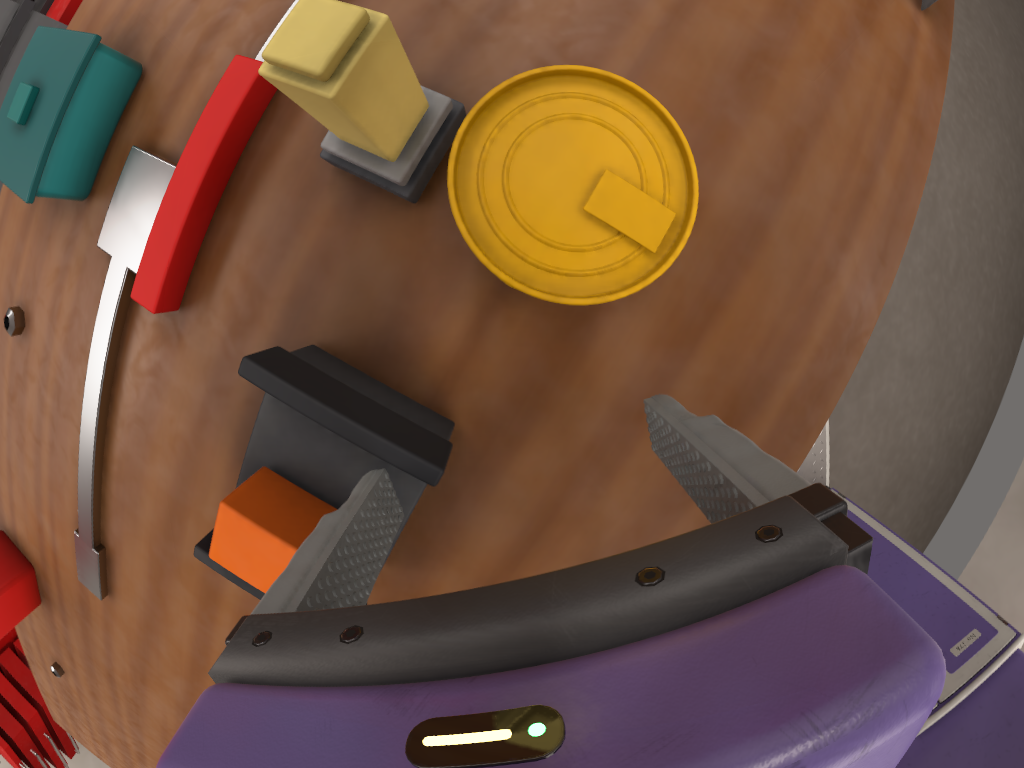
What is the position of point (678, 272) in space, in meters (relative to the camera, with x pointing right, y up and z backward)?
(0.097, 0.065, -0.244)

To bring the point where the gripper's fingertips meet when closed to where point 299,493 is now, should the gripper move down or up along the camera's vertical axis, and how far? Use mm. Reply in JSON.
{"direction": "down", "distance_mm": 26}

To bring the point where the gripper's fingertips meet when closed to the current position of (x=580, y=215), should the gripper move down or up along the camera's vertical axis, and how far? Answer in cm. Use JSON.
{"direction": "up", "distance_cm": 7.9}

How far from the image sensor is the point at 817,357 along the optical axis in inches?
10.06

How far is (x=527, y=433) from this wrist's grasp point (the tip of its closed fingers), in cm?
8.2

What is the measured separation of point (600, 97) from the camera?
0.361ft

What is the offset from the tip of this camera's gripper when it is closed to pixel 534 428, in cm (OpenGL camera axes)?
(1.0, 0.6, -8.1)

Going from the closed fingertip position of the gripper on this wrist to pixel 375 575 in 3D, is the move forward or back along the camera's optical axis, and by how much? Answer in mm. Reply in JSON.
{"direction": "back", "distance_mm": 42}

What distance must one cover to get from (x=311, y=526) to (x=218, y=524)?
0.05 meters

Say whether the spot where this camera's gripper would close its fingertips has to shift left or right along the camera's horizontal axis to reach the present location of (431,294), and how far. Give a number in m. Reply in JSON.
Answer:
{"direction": "left", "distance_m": 0.048}

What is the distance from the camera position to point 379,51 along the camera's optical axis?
0.391 ft

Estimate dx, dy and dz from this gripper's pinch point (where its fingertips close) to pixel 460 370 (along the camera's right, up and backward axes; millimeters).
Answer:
(-33, 40, -73)

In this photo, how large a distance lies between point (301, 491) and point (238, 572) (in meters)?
0.06

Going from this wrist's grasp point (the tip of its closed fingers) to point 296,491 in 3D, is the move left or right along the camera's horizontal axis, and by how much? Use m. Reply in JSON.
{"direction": "left", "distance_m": 0.117}

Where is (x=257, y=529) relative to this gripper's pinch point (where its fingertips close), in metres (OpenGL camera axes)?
(-0.119, -0.034, 0.009)

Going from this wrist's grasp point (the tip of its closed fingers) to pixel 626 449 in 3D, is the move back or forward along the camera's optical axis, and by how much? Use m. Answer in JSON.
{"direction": "forward", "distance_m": 0.084}

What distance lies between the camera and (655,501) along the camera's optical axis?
0.28 metres

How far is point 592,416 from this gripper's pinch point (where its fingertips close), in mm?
92

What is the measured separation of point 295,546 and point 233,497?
1.55 inches

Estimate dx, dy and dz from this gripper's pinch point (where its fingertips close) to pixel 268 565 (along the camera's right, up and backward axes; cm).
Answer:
(-11.8, -5.4, 0.4)
